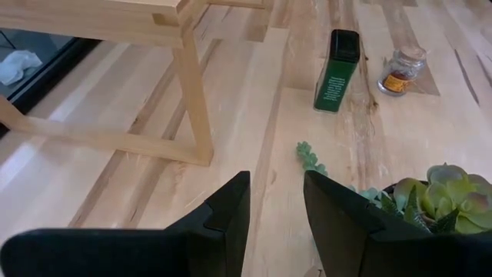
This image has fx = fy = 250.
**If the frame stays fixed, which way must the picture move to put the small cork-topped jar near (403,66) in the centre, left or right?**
left

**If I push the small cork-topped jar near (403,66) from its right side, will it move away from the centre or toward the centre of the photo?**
toward the centre

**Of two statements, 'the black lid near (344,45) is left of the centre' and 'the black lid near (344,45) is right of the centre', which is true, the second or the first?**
the second

